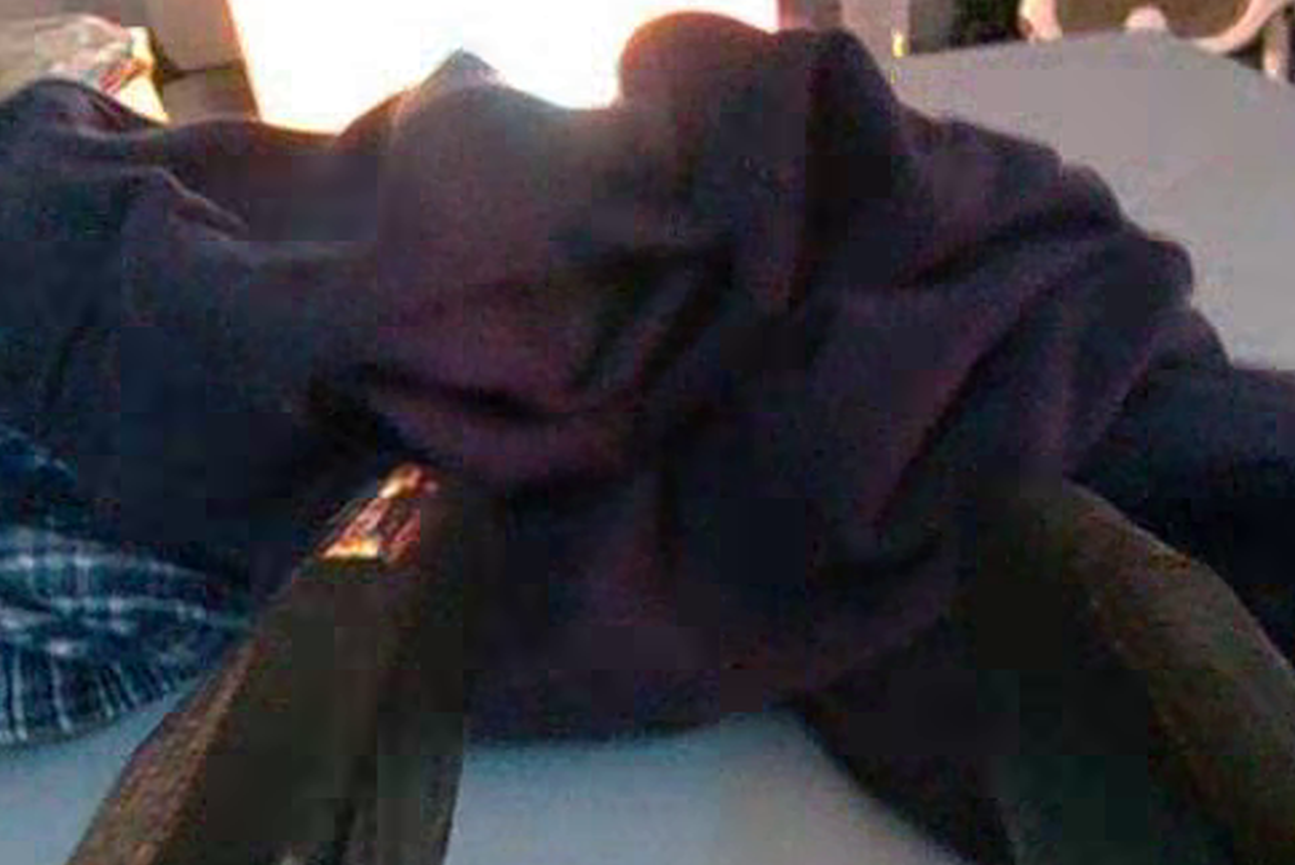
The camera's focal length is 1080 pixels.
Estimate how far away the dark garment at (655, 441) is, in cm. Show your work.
Real size ≈ 12.8 cm
Edges: (607, 732), (726, 21)
Size in the image = √((726 − 607)² + (732 − 21)²) = 721 px
Depth = focal length × real size / size in the image = 1080 × 12.8 / 721 = 19.2 cm
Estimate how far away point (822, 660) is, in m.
0.180
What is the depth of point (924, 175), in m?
0.178
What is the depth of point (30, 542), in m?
0.202
